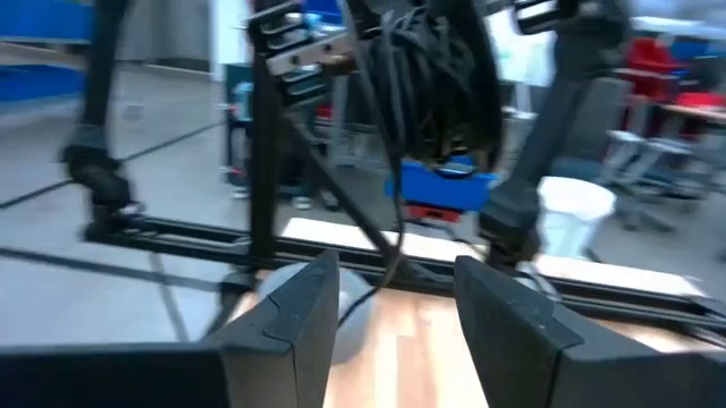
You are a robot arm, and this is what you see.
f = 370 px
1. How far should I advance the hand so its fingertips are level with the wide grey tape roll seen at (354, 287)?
29.6 centimetres from the fingertips.
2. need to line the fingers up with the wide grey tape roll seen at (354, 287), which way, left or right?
That's left.
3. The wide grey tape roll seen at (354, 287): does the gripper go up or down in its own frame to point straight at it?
You'd move down.
